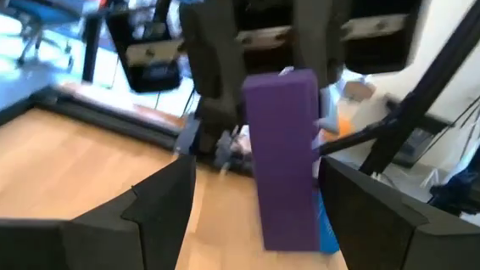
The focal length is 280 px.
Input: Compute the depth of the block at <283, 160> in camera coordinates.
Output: Looks like 10.5 cm.
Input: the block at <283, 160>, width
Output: I'd say 2.4 cm.
